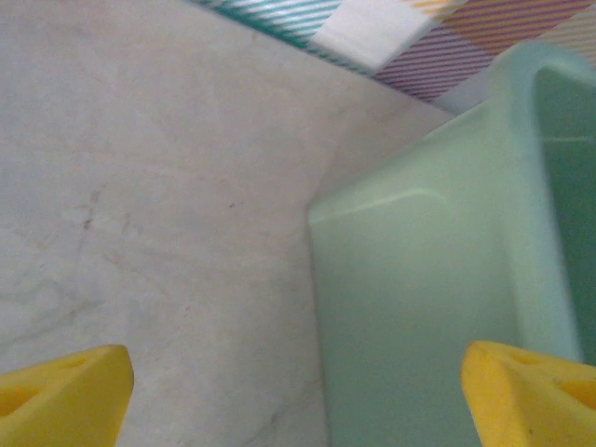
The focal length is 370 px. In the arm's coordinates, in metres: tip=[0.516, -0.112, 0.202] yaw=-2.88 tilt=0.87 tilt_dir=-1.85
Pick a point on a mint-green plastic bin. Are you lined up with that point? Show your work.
Mint-green plastic bin: pixel (460, 244)
Going straight down, the gripper lands at: (155, 338)
Error right in the image ≈ 0.103 m
Error up in the image ≈ 0.044 m
Image right, in the arm's axes = (cos(yaw), sin(yaw)) = (cos(-2.88), sin(-2.88)) = (-0.966, -0.259)
Image up, in the arm's axes = (-sin(yaw), cos(yaw)) = (0.259, -0.966)
Move = error right × image right + error up × image up = 0.103 × (-0.966, -0.259) + 0.044 × (0.259, -0.966) = (-0.088, -0.069) m
Goal = tip + move = (0.516, -0.112) + (-0.088, -0.069) = (0.428, -0.181) m
Length of the move = √((-0.088)² + (-0.069)²) = 0.112 m
Lined up (within 0.02 m)? 0.112 ≥ 0.02, so no
